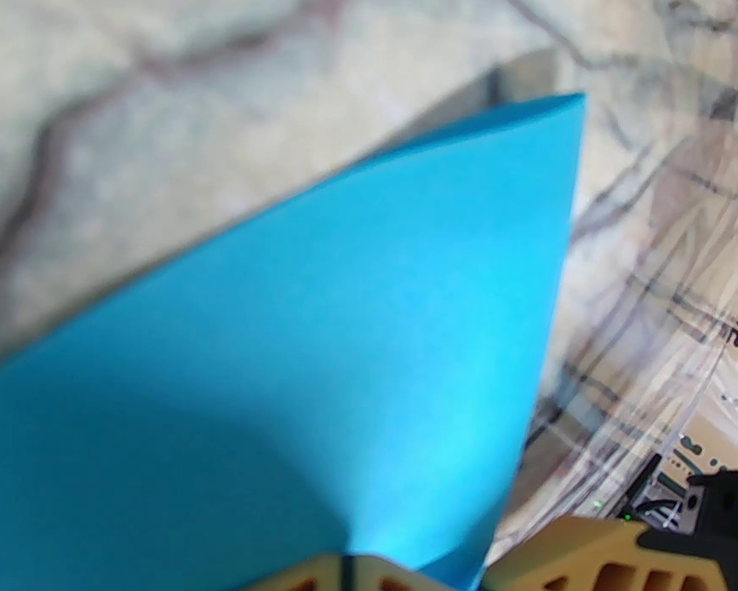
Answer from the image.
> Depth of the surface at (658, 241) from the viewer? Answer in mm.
138mm
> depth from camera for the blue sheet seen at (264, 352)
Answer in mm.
54mm
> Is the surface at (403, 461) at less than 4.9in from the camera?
yes
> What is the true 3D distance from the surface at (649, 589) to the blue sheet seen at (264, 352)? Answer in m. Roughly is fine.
0.12m
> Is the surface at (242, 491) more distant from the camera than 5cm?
yes
